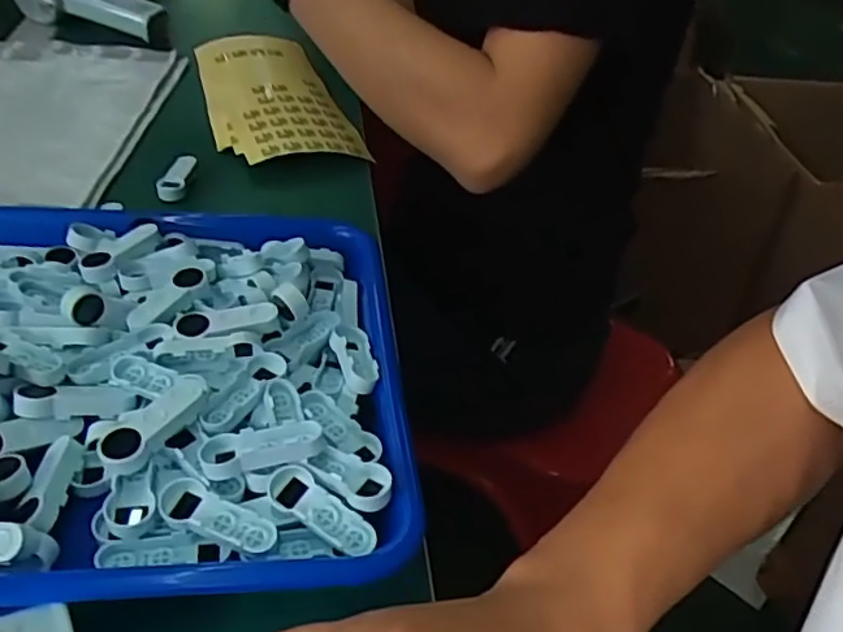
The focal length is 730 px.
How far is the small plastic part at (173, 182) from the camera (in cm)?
51.2
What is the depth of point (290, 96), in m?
0.605
